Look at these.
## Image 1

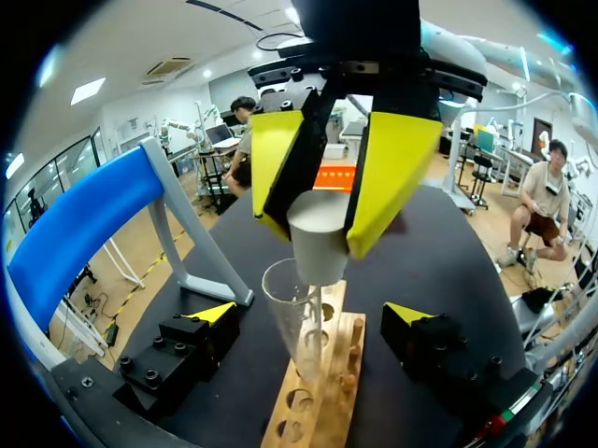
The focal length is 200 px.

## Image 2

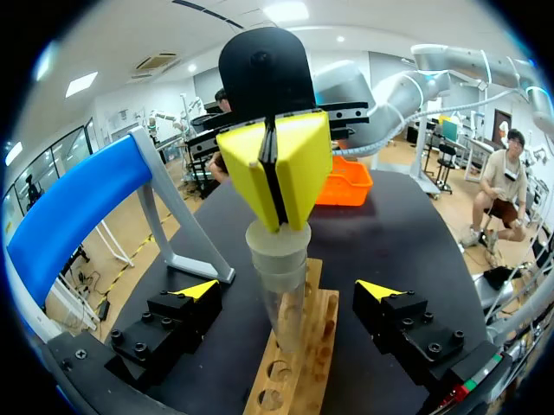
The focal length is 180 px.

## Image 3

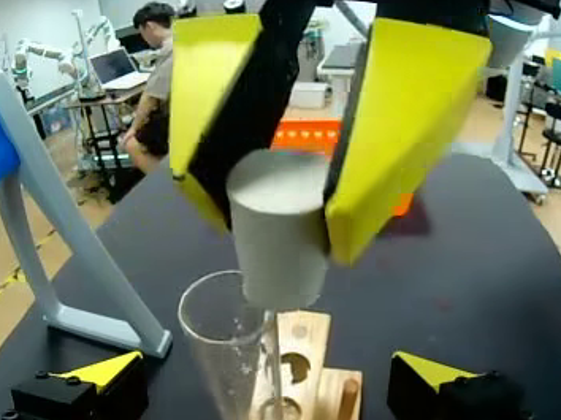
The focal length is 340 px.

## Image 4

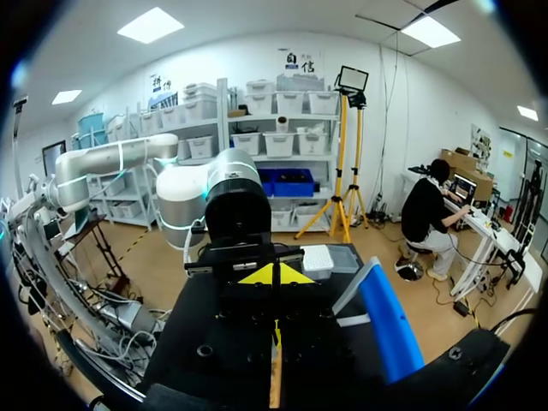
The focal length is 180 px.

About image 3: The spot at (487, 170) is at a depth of 0.6 m.
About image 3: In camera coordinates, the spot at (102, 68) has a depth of 1.8 m.
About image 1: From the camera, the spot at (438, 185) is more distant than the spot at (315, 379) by 1.9 m.
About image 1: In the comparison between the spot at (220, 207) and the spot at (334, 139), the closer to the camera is the spot at (220, 207).
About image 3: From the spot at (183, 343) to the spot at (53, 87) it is 5.5 m.
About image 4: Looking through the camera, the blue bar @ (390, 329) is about 0.2 m away.
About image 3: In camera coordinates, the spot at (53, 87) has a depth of 4.1 m.
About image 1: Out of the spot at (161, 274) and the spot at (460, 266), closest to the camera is the spot at (460, 266).
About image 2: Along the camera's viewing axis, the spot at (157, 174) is 0.2 m out.
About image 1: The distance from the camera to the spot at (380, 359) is 0.2 m.
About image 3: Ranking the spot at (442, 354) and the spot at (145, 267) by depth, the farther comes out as the spot at (145, 267).
